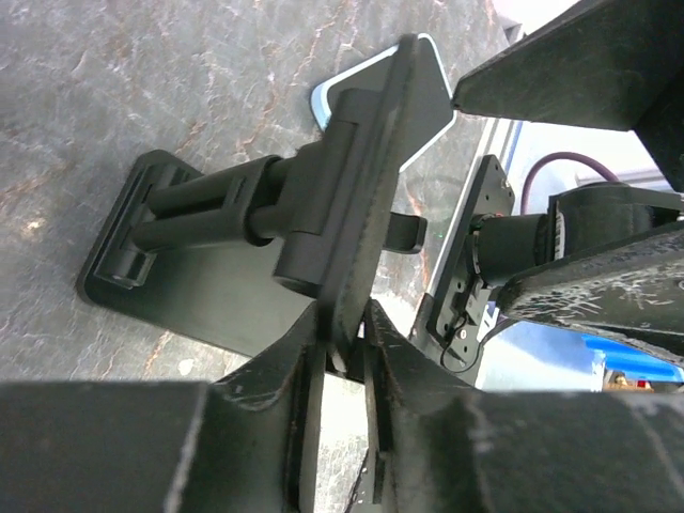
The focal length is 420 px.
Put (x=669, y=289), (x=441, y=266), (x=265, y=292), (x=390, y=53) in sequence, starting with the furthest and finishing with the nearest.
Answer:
1. (x=441, y=266)
2. (x=390, y=53)
3. (x=265, y=292)
4. (x=669, y=289)

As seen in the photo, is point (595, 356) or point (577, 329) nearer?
point (577, 329)

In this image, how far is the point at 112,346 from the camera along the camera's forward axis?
0.553 feet

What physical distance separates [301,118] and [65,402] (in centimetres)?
23.2

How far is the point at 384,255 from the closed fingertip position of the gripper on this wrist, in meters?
0.15

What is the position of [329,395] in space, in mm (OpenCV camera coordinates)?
(-11, 85, 258)

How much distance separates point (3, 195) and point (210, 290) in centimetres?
8.6

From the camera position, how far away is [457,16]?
0.39 meters

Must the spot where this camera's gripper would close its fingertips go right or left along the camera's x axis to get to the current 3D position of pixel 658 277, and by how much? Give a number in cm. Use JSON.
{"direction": "right", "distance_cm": 6.6}

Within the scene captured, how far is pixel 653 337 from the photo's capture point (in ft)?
0.33

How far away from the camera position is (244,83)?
0.22 metres

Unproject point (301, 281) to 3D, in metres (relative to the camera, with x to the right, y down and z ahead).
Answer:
(-0.011, 0.006, 0.101)

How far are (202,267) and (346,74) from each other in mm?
151

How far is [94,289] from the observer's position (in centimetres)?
16.2

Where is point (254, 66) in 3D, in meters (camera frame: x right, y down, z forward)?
(-0.050, -0.102, 0.222)

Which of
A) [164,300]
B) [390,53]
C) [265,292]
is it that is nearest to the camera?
[164,300]

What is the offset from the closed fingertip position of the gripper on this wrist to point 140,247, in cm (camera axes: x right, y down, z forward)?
(-7.8, -2.3, 1.1)

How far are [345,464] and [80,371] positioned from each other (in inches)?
6.78

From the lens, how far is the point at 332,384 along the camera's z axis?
0.26 metres

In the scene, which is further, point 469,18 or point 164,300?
point 469,18

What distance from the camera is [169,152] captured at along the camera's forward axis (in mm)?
187

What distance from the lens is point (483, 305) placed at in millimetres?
390

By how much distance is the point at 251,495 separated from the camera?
5.1 cm

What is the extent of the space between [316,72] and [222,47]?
64mm

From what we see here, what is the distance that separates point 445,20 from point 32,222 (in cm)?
35.9

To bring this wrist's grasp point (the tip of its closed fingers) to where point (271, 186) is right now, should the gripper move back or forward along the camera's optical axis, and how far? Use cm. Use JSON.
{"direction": "back", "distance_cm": 2.4}

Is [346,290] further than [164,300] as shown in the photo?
No
